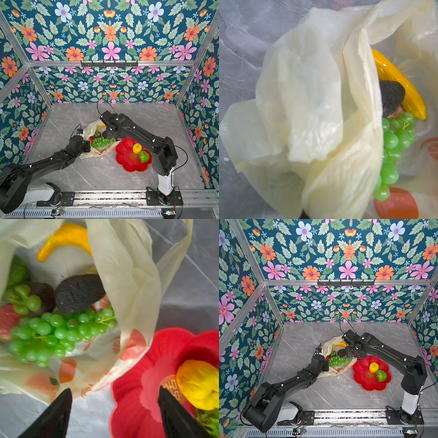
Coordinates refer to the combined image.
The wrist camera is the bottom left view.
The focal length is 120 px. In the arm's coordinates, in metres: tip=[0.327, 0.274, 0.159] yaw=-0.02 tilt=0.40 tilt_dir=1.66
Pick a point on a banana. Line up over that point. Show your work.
Banana: pixel (64, 239)
Where the gripper would land: (115, 363)
Gap right in the image: about -0.083 m
Gap up in the image: about 0.169 m
Image right, in the arm's axes = (cos(yaw), sin(yaw)) = (cos(-0.02), sin(-0.02)) = (1.000, -0.020)
Image up, in the arm's axes = (-sin(yaw), cos(yaw)) = (0.020, 1.000)
Move = gap right * image right + gap up * image up = -0.083 * (1.000, -0.020) + 0.169 * (0.020, 1.000) = (-0.080, 0.171) m
Target = tip + move = (0.327, 0.274) + (-0.080, 0.171) = (0.247, 0.445) m
Length of the move = sqrt((-0.080)^2 + 0.171^2) = 0.189 m
Lined up before moving (within 0.02 m)? 0.189 >= 0.02, so no
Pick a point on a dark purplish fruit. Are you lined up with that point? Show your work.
Dark purplish fruit: pixel (45, 296)
Where the gripper would land: (115, 363)
Gap right in the image: about -0.110 m
Gap up in the image: about 0.084 m
Image right, in the arm's axes = (cos(yaw), sin(yaw)) = (cos(-0.02), sin(-0.02)) = (1.000, -0.020)
Image up, in the arm's axes = (-sin(yaw), cos(yaw)) = (0.020, 1.000)
Move = gap right * image right + gap up * image up = -0.110 * (1.000, -0.020) + 0.084 * (0.020, 1.000) = (-0.108, 0.086) m
Target = tip + move = (0.327, 0.274) + (-0.108, 0.086) = (0.219, 0.360) m
Length of the move = sqrt((-0.108)^2 + 0.086^2) = 0.138 m
Lined up (within 0.02 m)? 0.138 >= 0.02, so no
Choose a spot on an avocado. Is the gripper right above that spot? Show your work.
Avocado: pixel (79, 293)
Where the gripper would land: (115, 363)
Gap right in the image: about -0.055 m
Gap up in the image: about 0.088 m
Image right, in the arm's axes = (cos(yaw), sin(yaw)) = (cos(-0.02), sin(-0.02)) = (1.000, -0.020)
Image up, in the arm's axes = (-sin(yaw), cos(yaw)) = (0.020, 1.000)
Move = gap right * image right + gap up * image up = -0.055 * (1.000, -0.020) + 0.088 * (0.020, 1.000) = (-0.053, 0.089) m
Target = tip + move = (0.327, 0.274) + (-0.053, 0.089) = (0.274, 0.363) m
Length of the move = sqrt((-0.053)^2 + 0.089^2) = 0.104 m
Lined up (within 0.02 m)? 0.104 >= 0.02, so no
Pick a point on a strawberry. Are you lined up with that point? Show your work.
Strawberry: pixel (3, 321)
Where the gripper would land: (115, 363)
Gap right in the image: about -0.171 m
Gap up in the image: about 0.049 m
Image right, in the arm's axes = (cos(yaw), sin(yaw)) = (cos(-0.02), sin(-0.02)) = (1.000, -0.020)
Image up, in the arm's axes = (-sin(yaw), cos(yaw)) = (0.020, 1.000)
Move = gap right * image right + gap up * image up = -0.171 * (1.000, -0.020) + 0.049 * (0.020, 1.000) = (-0.170, 0.052) m
Target = tip + move = (0.327, 0.274) + (-0.170, 0.052) = (0.157, 0.326) m
Length of the move = sqrt((-0.170)^2 + 0.052^2) = 0.178 m
Lined up (within 0.02 m)? 0.178 >= 0.02, so no
